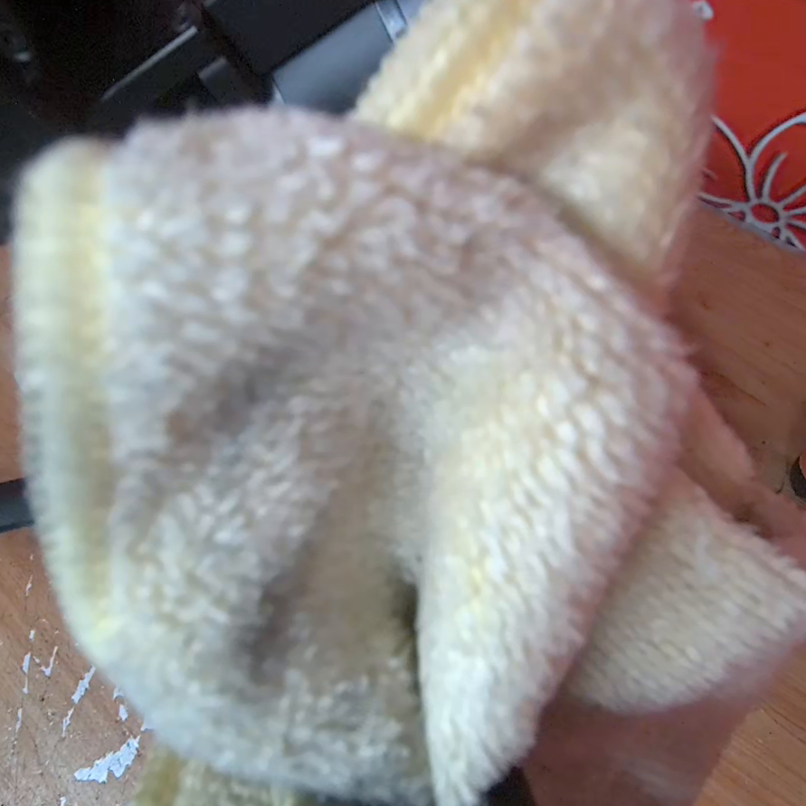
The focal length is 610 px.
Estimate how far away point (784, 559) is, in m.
0.079
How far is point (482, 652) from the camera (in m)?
0.067
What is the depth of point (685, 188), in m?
0.066
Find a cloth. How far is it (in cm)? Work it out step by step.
Position in the image: (374, 435)
Opposite edges: (31, 498), (684, 347)
Size in the image = sqrt((684 - 31)**2 + (498 - 347)**2) = 670 px
True size ~ 6.5 cm
Distance from the camera = focal length * true size / size in the image = 610 * 6.5 / 670 = 5.9 cm
